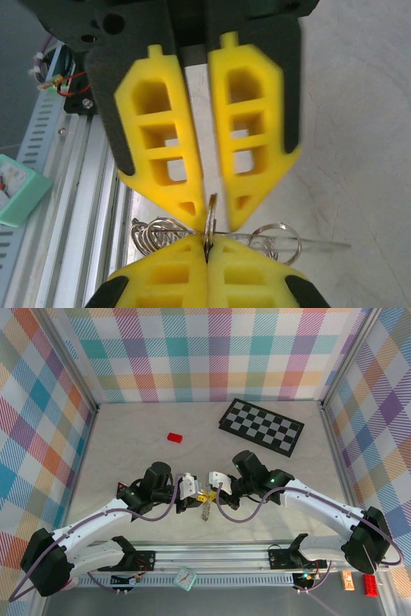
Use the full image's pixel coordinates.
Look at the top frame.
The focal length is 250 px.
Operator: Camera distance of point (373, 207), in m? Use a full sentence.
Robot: Point (373, 207) lies at roughly 0.266 metres from the camera.
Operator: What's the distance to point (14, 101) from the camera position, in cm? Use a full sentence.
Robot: Point (14, 101) appears at a camera distance of 36.1 centimetres.
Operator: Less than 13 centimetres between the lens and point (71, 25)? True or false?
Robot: True
